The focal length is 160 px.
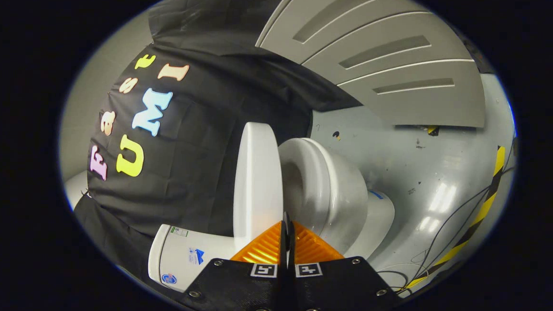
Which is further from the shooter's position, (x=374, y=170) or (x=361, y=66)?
(x=374, y=170)

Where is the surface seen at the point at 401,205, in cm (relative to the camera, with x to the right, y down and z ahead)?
(40.3, 18.9, 36.7)

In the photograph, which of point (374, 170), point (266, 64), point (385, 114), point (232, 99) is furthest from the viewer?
point (232, 99)

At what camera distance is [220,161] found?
3.251 ft

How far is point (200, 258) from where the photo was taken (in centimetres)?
31.3

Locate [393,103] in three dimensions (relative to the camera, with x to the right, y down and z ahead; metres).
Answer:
(0.286, -0.151, 0.287)

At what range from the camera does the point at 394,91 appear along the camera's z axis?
0.794 ft

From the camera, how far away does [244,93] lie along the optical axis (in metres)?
1.018

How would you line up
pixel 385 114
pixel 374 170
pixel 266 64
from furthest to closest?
pixel 266 64 > pixel 374 170 > pixel 385 114

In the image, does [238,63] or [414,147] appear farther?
[238,63]

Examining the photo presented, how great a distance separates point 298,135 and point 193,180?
833mm

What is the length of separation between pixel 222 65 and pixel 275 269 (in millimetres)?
1213

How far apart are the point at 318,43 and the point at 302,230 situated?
319 millimetres

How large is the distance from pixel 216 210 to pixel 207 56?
1274mm

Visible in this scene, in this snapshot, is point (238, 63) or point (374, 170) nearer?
point (374, 170)

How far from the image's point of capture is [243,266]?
65 millimetres

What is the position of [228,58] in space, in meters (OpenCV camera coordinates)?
(-0.351, -0.768, 0.852)

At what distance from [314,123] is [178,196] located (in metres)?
1.112

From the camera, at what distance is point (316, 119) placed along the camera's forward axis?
1013 mm

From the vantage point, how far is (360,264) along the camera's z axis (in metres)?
0.056

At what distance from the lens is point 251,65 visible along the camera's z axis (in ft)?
2.947

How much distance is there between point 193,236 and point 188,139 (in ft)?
2.449

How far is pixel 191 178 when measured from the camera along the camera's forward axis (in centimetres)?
94.3
